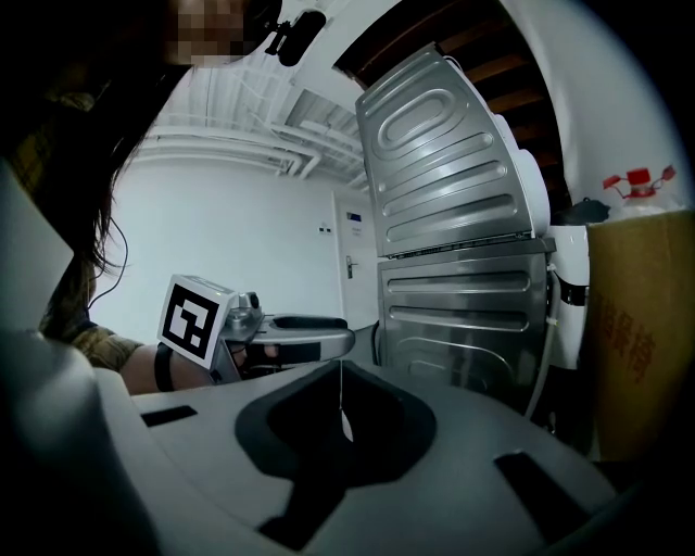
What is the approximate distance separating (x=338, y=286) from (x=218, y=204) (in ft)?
5.440

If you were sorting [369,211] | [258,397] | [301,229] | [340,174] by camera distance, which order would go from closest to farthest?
[258,397] < [301,229] < [340,174] < [369,211]

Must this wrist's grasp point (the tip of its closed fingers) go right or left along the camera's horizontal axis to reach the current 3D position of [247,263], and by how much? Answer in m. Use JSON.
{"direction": "left", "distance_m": 0.983}

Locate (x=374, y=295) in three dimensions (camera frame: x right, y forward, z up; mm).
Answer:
(437, 2495, -249)

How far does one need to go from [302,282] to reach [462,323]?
1686mm

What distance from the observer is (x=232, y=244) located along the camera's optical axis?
1.429 m

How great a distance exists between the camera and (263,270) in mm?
1600

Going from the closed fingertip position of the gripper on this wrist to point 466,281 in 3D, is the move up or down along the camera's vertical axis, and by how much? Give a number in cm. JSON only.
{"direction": "up", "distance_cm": 4.8}

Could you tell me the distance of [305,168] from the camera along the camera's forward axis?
1728 millimetres

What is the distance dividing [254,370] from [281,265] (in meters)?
1.714

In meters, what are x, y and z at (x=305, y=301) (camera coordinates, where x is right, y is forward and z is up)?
(-0.461, 1.859, -0.249)

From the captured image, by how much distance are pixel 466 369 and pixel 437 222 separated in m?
0.411

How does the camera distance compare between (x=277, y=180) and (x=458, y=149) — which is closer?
(x=458, y=149)

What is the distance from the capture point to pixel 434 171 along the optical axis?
382 millimetres

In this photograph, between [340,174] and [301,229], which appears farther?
[340,174]

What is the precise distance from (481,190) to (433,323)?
372mm

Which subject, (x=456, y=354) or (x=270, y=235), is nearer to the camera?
(x=456, y=354)

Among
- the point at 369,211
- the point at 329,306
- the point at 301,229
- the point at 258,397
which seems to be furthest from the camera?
the point at 369,211

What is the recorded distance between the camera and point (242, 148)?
3.972ft

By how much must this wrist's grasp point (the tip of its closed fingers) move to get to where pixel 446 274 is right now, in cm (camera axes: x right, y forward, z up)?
(27.6, 29.0, 6.8)

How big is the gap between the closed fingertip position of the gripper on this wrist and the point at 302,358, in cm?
5.9

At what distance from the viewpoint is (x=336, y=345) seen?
159 millimetres

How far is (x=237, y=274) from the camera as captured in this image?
1.447 metres

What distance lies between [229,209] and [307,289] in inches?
48.05

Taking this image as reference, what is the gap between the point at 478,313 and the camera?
337mm

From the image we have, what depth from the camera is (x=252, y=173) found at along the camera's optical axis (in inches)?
60.36

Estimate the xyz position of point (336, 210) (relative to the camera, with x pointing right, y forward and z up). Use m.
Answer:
(-0.133, 2.181, 0.969)
